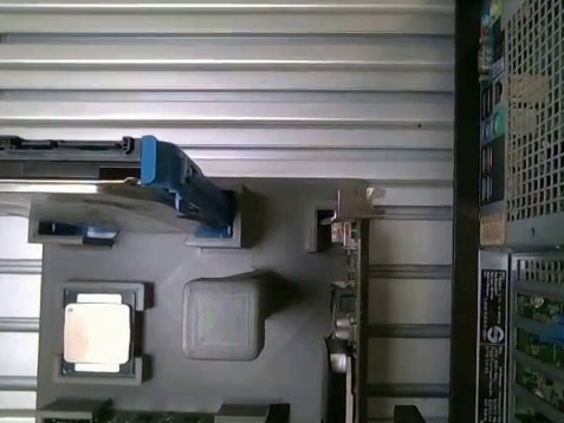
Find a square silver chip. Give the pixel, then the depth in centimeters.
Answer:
(94, 337), 29.5 centimeters

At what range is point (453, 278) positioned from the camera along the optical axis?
28.7 centimetres

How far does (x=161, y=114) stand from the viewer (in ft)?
1.086

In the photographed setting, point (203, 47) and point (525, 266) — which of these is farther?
point (203, 47)

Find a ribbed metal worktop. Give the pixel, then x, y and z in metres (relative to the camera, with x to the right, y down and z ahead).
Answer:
(225, 70), at (-0.039, -0.097, 0.331)

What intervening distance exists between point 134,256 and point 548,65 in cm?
26.2

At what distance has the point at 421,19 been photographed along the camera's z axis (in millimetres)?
324

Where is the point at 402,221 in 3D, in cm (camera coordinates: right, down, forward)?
(8.1, 0.7, 31.1)

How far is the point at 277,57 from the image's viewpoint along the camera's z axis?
0.329m

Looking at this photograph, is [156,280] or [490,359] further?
[156,280]

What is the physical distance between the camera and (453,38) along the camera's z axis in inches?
12.65

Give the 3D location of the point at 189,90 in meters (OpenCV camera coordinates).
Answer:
(-0.064, -0.084, 0.331)

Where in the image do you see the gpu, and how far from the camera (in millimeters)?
(347, 330), 233 millimeters

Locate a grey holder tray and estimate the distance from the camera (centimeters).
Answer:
(283, 352), 30.1 centimeters

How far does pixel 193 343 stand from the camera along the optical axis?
0.543ft

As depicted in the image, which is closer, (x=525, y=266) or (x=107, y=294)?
(x=525, y=266)

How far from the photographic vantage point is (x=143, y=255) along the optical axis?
0.314m

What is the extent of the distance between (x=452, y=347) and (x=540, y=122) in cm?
14.7

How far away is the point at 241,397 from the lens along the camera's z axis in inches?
11.77

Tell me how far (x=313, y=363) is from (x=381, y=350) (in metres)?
0.046

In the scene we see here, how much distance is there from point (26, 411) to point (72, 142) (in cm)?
24.0
